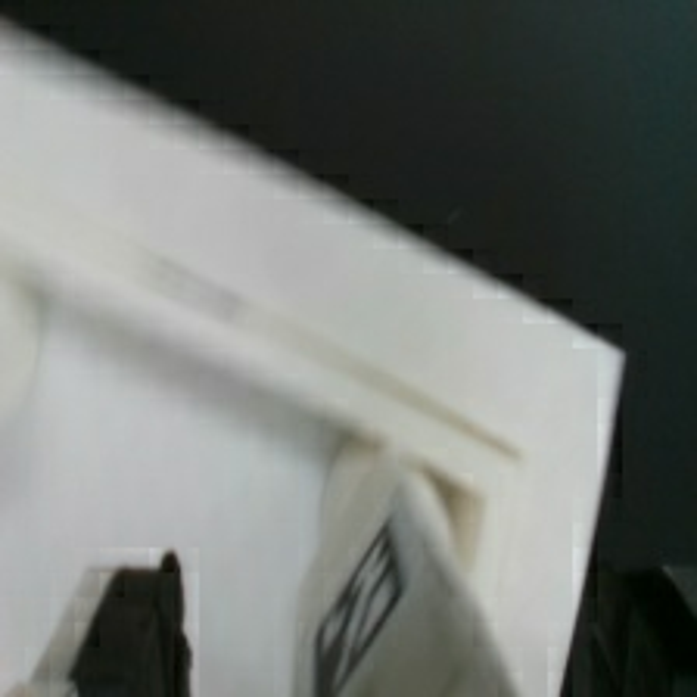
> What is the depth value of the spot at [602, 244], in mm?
Roughly 148 mm from the viewpoint.
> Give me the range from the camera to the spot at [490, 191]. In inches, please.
Roughly 5.7 in.
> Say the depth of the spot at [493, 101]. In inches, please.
The depth is 5.7 in.
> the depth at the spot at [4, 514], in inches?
5.5 in, roughly.
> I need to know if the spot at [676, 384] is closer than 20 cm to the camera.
yes
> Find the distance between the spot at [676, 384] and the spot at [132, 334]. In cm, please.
They're about 16.2 cm apart.
